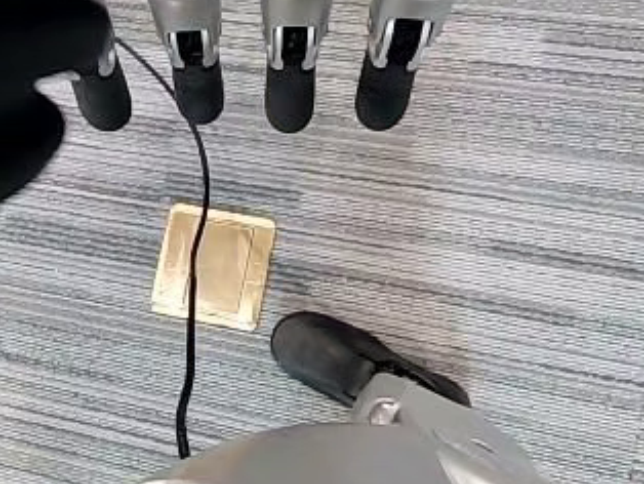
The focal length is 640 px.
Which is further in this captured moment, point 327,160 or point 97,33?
point 327,160

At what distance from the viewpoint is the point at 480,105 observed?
68.3 cm

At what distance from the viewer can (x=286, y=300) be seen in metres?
0.69

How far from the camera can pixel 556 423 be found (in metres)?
0.66

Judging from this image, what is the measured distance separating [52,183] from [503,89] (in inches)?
19.04

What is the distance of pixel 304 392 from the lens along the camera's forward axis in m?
0.64

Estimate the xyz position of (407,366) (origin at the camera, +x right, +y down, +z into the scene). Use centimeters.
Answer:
(7.7, 11.5, 61.9)

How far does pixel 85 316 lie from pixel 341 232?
0.28 meters

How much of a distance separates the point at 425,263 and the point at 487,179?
10.5 centimetres

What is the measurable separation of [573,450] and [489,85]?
0.37 metres

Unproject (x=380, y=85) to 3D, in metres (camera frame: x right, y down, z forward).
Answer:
(0.016, -0.045, 0.186)

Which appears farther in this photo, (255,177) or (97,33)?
(255,177)

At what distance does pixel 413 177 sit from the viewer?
26.77 inches

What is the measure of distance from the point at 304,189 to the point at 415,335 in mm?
189

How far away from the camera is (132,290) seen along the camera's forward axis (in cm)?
65.6

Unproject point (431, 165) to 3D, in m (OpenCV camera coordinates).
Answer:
(0.111, -0.080, 0.680)

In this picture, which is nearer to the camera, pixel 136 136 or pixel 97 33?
pixel 97 33

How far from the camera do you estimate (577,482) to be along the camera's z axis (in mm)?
656

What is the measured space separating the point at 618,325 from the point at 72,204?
1.843 ft

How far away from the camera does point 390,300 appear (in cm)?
67.4

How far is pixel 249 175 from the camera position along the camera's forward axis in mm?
702
